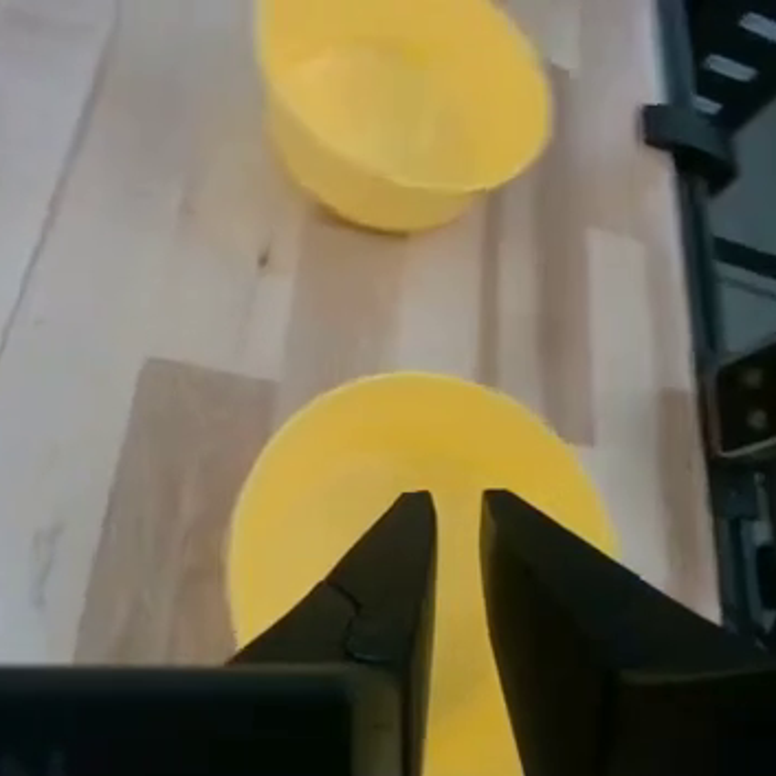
gap between jaw tips and the yellow bowl near column 405, row 78? Reply in plain English.
Distance from the fingertips to the yellow bowl near column 405, row 78: 26.9 cm.

